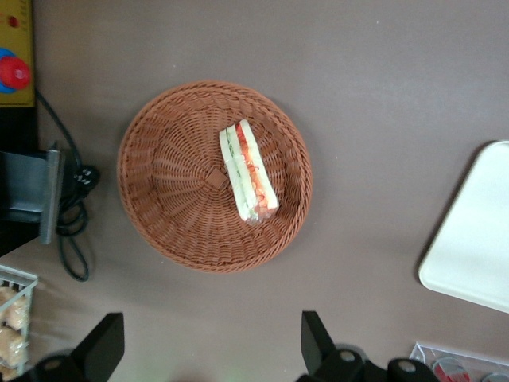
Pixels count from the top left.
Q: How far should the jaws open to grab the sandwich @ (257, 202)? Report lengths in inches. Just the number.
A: 1.9
